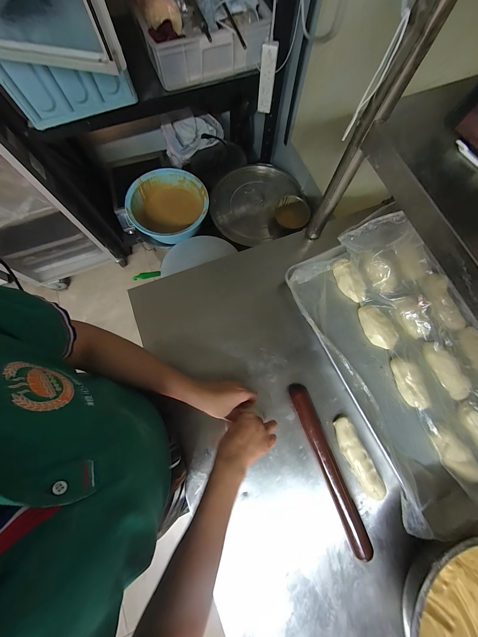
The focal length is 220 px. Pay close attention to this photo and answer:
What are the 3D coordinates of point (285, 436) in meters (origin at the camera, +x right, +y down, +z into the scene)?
(0.102, 0.260, 0.493)

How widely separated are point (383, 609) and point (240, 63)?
59.76 inches

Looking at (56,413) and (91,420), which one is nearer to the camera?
(56,413)

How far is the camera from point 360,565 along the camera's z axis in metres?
0.440

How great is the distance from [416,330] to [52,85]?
1.291 meters

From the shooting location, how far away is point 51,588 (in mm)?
141

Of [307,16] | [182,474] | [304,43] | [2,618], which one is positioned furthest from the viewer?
[304,43]

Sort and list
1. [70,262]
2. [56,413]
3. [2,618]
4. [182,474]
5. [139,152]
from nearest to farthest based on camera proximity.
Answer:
1. [2,618]
2. [56,413]
3. [182,474]
4. [70,262]
5. [139,152]

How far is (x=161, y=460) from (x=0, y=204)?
128.0 centimetres

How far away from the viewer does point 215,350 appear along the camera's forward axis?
54.1 centimetres

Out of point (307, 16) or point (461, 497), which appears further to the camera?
point (307, 16)

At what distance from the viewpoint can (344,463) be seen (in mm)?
491

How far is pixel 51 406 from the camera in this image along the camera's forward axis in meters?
0.188

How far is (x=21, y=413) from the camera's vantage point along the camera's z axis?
170mm

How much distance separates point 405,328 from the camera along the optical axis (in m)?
0.529

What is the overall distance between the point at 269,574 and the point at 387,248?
0.726 meters

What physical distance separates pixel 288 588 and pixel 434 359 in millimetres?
569

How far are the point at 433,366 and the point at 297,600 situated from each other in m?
0.554

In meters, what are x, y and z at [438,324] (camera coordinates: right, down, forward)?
(0.458, 0.013, 0.513)

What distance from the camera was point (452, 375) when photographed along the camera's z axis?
50.3 centimetres

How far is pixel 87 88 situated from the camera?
0.766 meters

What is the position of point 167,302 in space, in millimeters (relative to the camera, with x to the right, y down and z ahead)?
(-186, -41, 582)

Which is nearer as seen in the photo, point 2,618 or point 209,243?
point 2,618
